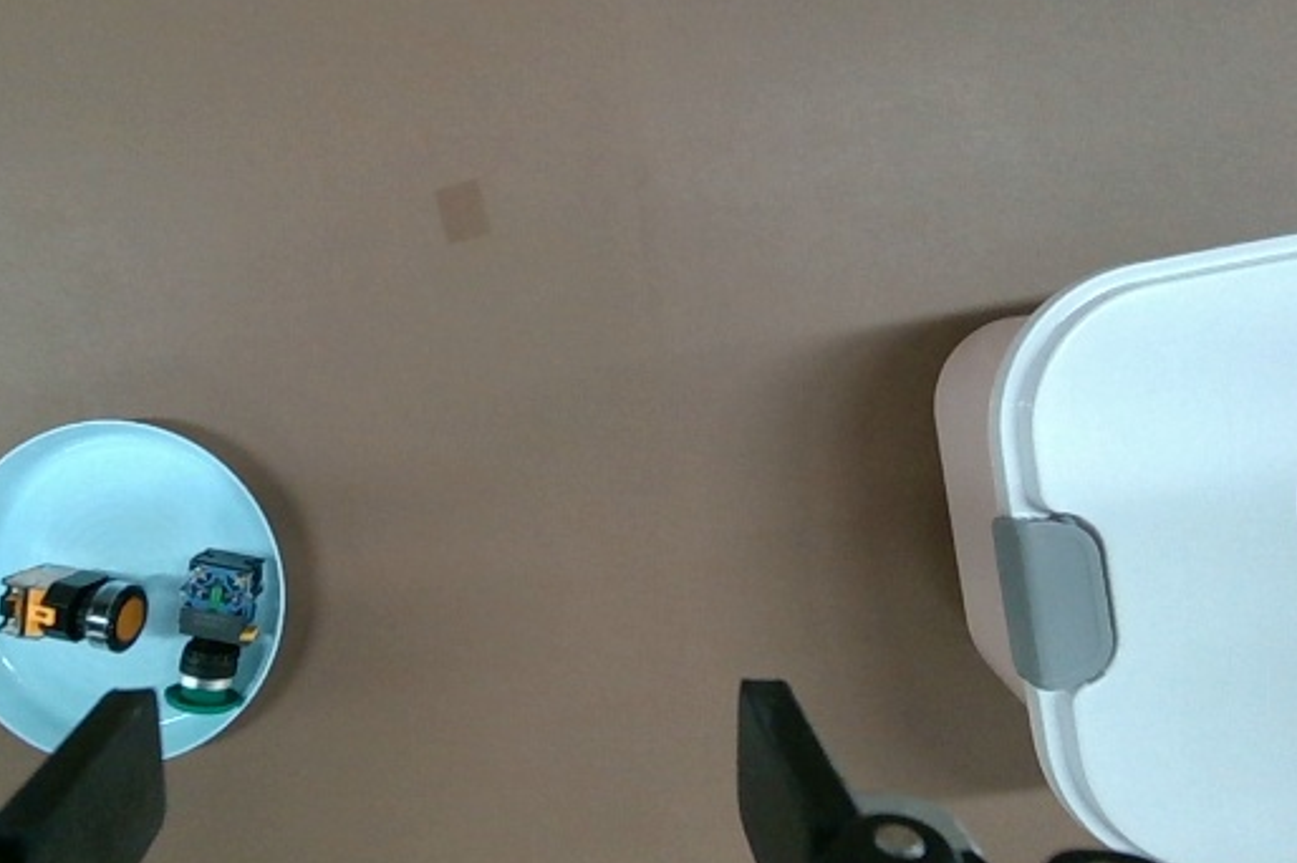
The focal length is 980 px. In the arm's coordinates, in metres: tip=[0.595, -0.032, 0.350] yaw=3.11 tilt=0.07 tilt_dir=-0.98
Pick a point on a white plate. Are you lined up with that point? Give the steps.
White plate: at (119, 498)
Going straight down, the gripper lands at: (526, 428)
Offset right in the image ≈ -0.221 m
Offset up in the image ≈ -0.034 m
Image right, in the arm's axes = (cos(yaw), sin(yaw)) = (cos(3.11), sin(3.11)) = (-1.000, 0.032)
Image up, in the arm's axes = (-sin(yaw), cos(yaw)) = (-0.032, -1.000)
Move = offset right · image right + offset up · image up = -0.221 · (-1.000, 0.032) + (-0.034) · (-0.032, -1.000) = (0.222, 0.027) m
New position = tip + move = (0.595, -0.032) + (0.222, 0.027) = (0.817, -0.005) m
Length of the move = √(0.222² + 0.027²) = 0.224 m
Lined up (within 0.02 m)? 0.224 ≥ 0.02, so no
